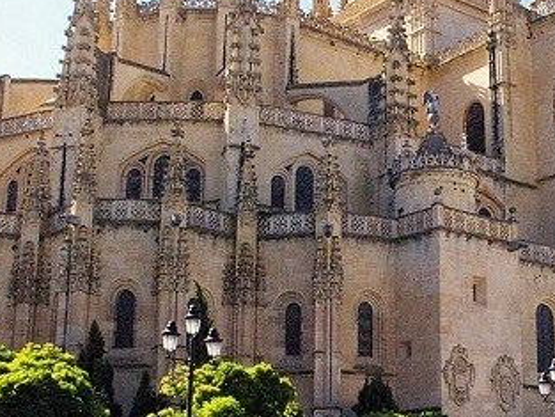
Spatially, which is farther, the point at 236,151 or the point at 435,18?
the point at 435,18

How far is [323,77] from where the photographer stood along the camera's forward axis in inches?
2031

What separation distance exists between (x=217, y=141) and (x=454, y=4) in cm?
2102

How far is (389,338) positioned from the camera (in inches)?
1547

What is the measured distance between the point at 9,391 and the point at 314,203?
1322 centimetres

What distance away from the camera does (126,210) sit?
39.0 metres

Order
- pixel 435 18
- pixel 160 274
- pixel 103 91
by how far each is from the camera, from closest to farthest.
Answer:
pixel 160 274 < pixel 103 91 < pixel 435 18

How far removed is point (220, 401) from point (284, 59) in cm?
2036

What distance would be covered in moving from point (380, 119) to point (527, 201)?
7639 mm

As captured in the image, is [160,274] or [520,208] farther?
[520,208]

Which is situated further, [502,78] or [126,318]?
[502,78]

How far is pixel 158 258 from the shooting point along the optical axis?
3784 centimetres

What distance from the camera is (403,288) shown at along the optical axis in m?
39.4

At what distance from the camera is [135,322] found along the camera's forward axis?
38592 millimetres

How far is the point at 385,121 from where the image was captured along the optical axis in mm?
44486

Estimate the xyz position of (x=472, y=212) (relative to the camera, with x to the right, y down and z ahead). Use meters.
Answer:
(6.44, 0.11, 40.30)

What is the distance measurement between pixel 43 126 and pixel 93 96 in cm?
299

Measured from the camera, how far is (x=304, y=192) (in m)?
43.7

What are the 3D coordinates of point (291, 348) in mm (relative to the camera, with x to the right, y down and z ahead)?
(460, 4442, 39155)

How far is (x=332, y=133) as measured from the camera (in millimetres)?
44493

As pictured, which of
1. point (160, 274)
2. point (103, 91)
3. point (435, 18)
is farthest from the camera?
point (435, 18)

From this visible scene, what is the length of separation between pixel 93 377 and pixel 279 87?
16725 mm

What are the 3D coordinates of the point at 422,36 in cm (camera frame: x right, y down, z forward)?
(662, -785, 5578)
